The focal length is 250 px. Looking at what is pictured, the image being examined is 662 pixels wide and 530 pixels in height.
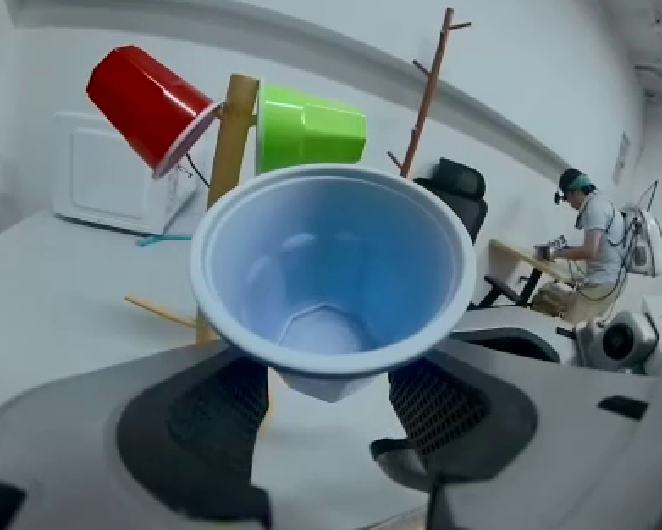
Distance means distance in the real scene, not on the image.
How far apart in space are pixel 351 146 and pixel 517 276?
8.245 feet

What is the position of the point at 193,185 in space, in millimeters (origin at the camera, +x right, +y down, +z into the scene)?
(-417, -227, 686)

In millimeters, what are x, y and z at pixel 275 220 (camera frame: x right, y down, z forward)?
(-20, -15, 88)

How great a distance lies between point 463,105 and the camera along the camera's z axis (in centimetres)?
112.2

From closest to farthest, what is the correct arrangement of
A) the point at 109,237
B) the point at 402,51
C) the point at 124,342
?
1. the point at 124,342
2. the point at 109,237
3. the point at 402,51

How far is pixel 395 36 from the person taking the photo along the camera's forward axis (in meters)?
0.762

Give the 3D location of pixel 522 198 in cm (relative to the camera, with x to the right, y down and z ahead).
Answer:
(142.9, -42.6, 160.0)

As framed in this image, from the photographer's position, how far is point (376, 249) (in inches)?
3.78

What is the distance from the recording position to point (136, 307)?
1.168ft

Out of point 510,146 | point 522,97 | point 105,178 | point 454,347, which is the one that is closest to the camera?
point 454,347

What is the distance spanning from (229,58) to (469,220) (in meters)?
1.470

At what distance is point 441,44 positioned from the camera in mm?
700

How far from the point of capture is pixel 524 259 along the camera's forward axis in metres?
1.504

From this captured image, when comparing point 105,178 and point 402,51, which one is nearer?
point 105,178

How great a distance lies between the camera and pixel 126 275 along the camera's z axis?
0.403 metres

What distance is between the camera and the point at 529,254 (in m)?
1.547

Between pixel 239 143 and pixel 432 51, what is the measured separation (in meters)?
1.195

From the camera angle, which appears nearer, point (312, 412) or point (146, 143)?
point (146, 143)

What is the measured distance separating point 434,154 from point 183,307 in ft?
4.365

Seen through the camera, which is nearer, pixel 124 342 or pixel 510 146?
pixel 124 342

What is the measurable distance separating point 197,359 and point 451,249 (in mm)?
78

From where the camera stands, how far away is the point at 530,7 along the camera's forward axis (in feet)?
2.506

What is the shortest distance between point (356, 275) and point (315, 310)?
0.024 metres
